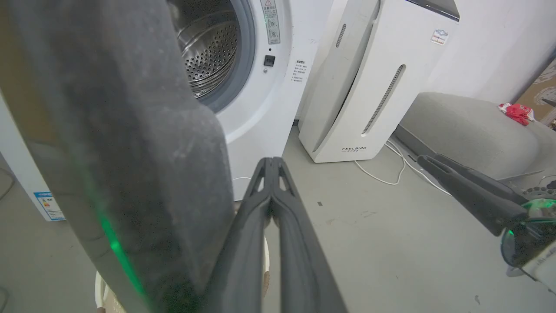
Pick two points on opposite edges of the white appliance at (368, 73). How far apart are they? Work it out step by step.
True span ≈ 40.9 cm
Edges: (327, 54), (415, 96)
Span in pixels = √((415 - 327)² + (96 - 54)²) = 98 px
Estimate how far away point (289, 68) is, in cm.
46.1
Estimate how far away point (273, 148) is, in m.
0.60
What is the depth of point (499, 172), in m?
1.01
